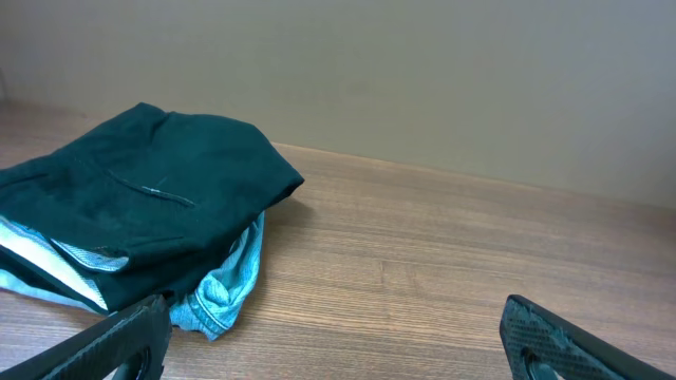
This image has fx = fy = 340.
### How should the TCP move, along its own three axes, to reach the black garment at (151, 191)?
Left 7.0 inches, then down 2.8 inches, then forward 8.7 inches.

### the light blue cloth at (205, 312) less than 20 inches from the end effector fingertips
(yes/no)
Yes.

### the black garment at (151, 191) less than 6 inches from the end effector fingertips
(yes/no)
No.

